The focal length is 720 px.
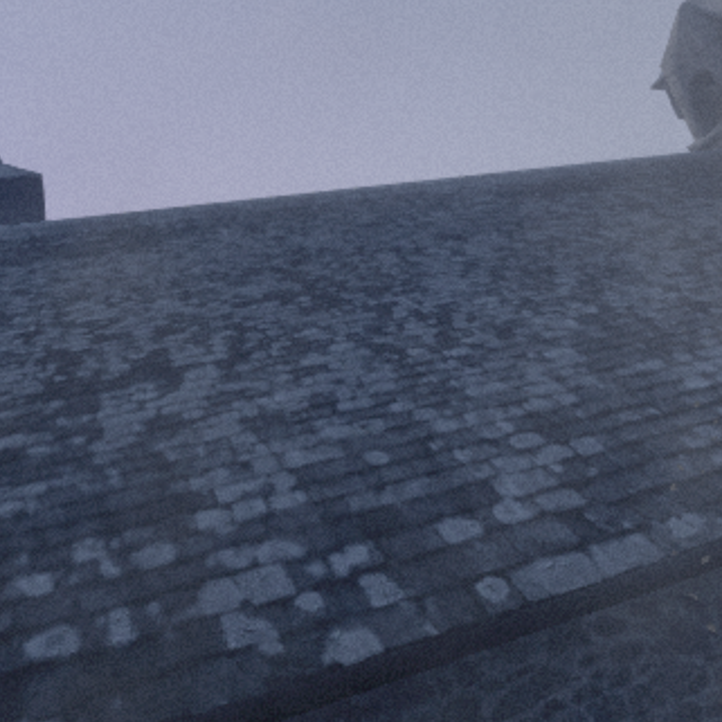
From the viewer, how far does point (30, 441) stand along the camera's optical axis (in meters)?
6.60

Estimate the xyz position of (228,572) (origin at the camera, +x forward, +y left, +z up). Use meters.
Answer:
(5.55, 1.03, -1.54)

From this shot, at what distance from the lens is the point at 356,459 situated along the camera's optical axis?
22.3ft

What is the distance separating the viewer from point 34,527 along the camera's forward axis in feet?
18.6

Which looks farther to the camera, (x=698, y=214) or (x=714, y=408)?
(x=698, y=214)

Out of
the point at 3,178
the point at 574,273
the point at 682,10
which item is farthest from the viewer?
the point at 3,178

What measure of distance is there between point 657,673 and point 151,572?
12.5 feet

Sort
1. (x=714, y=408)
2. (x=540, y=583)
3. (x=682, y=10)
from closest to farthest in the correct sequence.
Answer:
(x=540, y=583), (x=714, y=408), (x=682, y=10)

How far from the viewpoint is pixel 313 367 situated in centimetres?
805

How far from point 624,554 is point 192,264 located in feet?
22.8

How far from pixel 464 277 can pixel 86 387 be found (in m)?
5.48

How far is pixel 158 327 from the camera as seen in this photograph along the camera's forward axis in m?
8.72

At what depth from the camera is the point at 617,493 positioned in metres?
6.77

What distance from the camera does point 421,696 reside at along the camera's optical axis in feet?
17.5

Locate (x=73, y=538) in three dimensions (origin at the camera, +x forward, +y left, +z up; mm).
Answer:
(5638, 2277, -1370)

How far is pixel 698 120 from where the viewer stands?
18469 millimetres

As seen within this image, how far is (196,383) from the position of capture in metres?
7.64

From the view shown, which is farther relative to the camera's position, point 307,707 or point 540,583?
point 540,583

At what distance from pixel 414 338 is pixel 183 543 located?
158 inches

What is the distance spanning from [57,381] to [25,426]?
2.75 ft

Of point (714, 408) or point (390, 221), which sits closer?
point (714, 408)

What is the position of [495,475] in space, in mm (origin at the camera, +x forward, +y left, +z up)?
(6803, -1133, -961)

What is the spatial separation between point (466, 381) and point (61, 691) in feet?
16.1
